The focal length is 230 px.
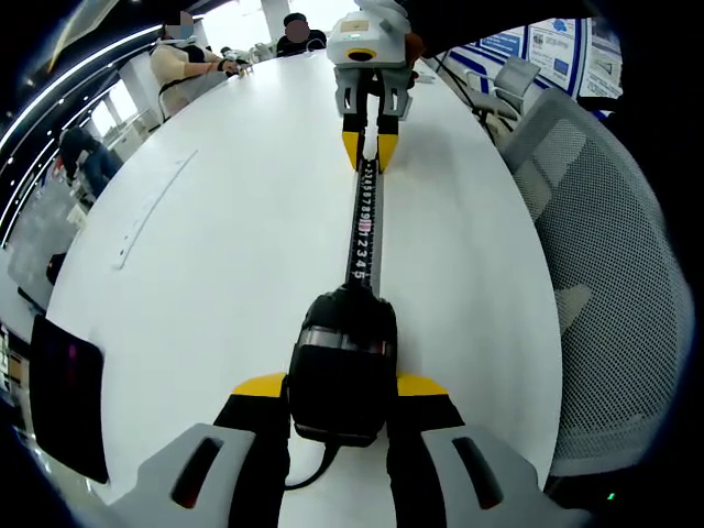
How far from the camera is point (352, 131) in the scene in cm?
24.0

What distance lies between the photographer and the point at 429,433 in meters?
0.060

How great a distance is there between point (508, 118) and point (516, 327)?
6.063 ft

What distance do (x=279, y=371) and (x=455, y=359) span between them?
13.5cm

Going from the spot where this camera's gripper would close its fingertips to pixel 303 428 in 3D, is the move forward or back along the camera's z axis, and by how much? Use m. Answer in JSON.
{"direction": "back", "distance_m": 0.031}

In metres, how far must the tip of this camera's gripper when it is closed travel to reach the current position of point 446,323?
0.093

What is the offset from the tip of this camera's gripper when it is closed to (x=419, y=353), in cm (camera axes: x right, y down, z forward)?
(5.1, 0.6, 4.5)

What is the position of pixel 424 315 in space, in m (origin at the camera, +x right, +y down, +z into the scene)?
(0.061, 0.038, 0.175)

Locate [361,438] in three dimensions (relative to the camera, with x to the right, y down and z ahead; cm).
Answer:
(0.6, 7.4, 8.1)

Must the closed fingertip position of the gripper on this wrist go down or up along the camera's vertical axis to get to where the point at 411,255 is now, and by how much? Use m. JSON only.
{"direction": "up", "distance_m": 0.069}

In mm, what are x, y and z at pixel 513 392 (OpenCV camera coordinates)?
(133, 99, 131)

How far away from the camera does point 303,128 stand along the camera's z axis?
13.87 inches

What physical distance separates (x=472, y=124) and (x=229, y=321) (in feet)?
1.567

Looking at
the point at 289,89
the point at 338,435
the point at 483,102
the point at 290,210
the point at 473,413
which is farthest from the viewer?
the point at 483,102

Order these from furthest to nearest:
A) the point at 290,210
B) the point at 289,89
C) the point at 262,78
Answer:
the point at 262,78
the point at 289,89
the point at 290,210

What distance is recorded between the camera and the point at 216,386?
159mm

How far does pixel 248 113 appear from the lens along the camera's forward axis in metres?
0.450

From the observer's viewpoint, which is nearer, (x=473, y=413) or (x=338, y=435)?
(x=338, y=435)

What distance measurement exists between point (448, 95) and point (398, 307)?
1.773 feet

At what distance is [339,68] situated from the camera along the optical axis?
0.200 meters

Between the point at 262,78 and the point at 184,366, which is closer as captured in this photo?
the point at 184,366

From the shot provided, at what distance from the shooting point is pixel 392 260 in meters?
0.203

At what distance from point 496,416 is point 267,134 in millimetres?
497

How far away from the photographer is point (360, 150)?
0.255m

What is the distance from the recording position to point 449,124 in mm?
324

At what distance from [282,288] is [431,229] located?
0.151 m
